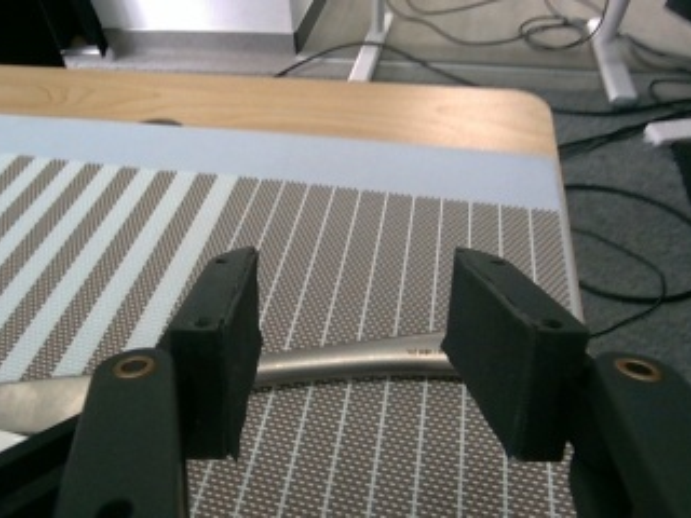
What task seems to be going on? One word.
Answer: Grasping
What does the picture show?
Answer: Two dark gripper fingers are positioned around a metal utensil lying on a striped mat on a wooden table.
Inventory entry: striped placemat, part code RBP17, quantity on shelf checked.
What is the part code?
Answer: RBP17
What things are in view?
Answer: A metal utensil, a striped mat, a wooden table, dark gripper fingers, cables and white metal legs on a grey floor are in view.
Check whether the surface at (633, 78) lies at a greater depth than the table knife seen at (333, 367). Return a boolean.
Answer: True
